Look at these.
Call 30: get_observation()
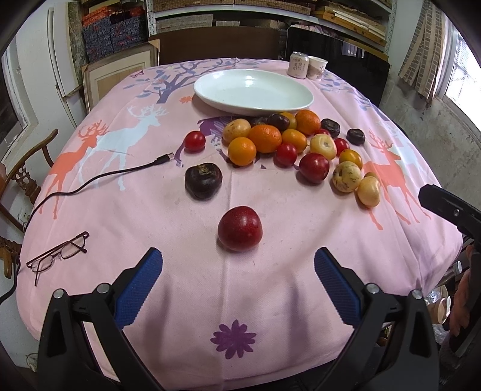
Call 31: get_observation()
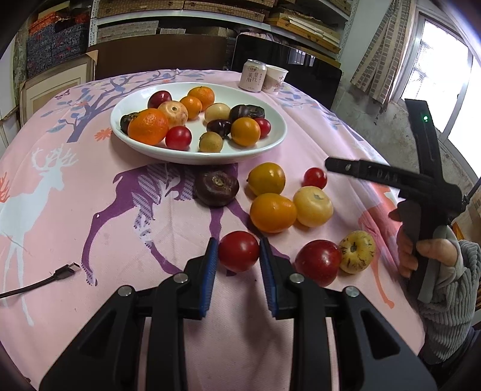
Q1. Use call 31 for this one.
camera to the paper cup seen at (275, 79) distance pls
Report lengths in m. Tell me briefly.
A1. Estimated at 0.444 meters.

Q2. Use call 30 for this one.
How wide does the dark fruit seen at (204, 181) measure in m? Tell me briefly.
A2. About 0.044 meters.

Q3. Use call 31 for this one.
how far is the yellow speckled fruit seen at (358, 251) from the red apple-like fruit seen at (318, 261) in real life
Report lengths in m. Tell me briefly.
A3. About 0.048 meters, straight-line.

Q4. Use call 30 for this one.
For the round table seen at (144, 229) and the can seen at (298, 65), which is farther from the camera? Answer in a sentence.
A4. The can is the more distant one.

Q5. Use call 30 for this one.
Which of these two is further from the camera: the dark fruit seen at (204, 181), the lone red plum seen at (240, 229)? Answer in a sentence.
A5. The dark fruit is more distant.

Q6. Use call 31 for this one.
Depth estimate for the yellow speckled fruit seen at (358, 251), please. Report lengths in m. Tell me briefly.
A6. Close to 0.131 meters.

